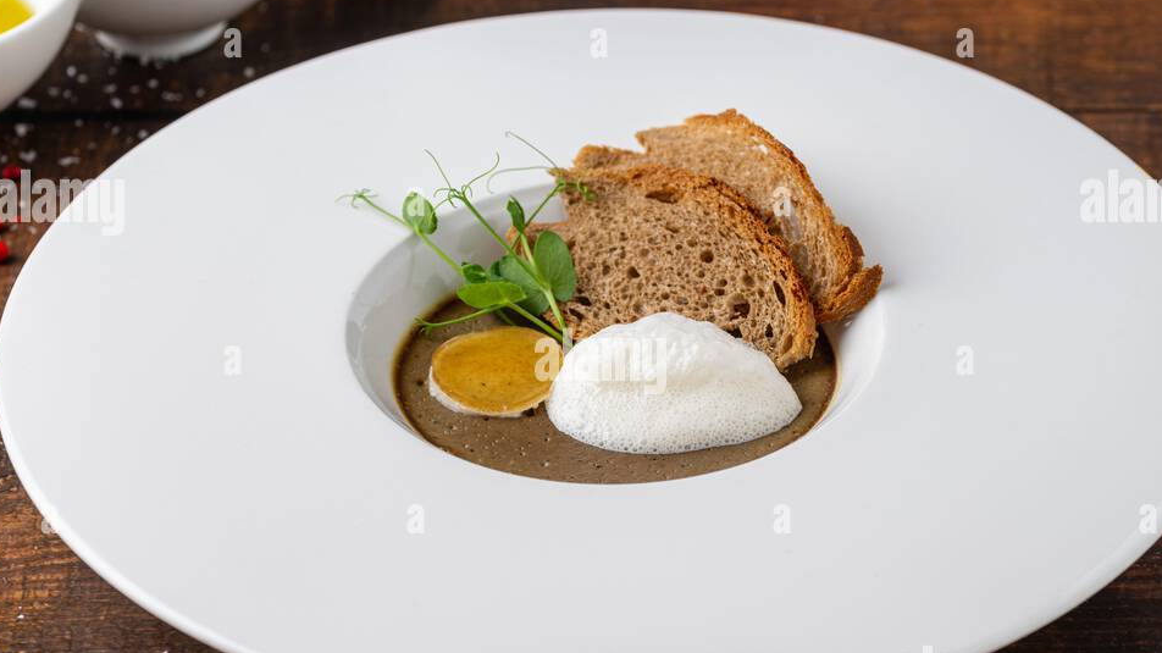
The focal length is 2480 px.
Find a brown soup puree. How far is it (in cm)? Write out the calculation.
Position in the image: (563, 450)
Edge pixels: (404, 411), (813, 425)
Size in pixels = sqrt((813 - 404)^2 + (425 - 411)^2) = 409 px
Physical size ≈ 9.8 cm
Distance = focal length * physical size / size in pixels = 2480 * 9.8 / 409 = 59.4 cm
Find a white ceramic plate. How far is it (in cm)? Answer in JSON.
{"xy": [653, 581], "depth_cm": 52.4}
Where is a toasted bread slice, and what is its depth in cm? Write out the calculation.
Position in the image: (768, 195)
Edge pixels: (649, 129), (879, 285)
Size in pixels = sqrt((879 - 649)^2 + (285 - 129)^2) = 278 px
Physical size ≈ 7.0 cm
Distance = focal length * physical size / size in pixels = 2480 * 7.0 / 278 = 62.4 cm
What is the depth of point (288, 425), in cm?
55.8
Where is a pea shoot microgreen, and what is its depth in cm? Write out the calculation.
Position in the image: (520, 256)
Edge pixels: (361, 189), (570, 332)
Size in pixels = sqrt((570 - 361)^2 + (332 - 189)^2) = 253 px
Physical size ≈ 6.4 cm
Distance = focal length * physical size / size in pixels = 2480 * 6.4 / 253 = 62.7 cm
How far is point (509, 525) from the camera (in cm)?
53.6
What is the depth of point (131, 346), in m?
0.577
